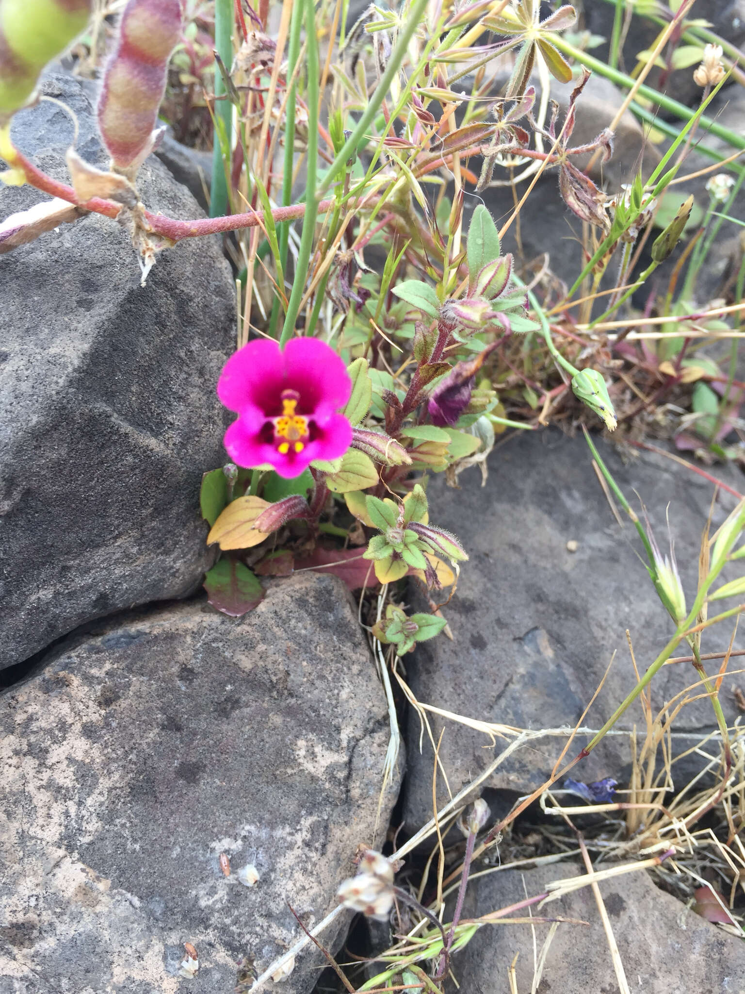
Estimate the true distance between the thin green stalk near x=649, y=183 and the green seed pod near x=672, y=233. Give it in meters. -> approx. 0.011 meters
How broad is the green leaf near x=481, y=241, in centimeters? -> approx. 0.5 centimeters
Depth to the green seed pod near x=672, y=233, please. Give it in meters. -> approx. 0.170 meters
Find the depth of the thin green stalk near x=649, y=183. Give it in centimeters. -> approx. 16.3 centimeters
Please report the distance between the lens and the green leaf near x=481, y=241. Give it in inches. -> approx. 5.7 inches
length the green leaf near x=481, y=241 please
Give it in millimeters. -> approx. 12 millimeters
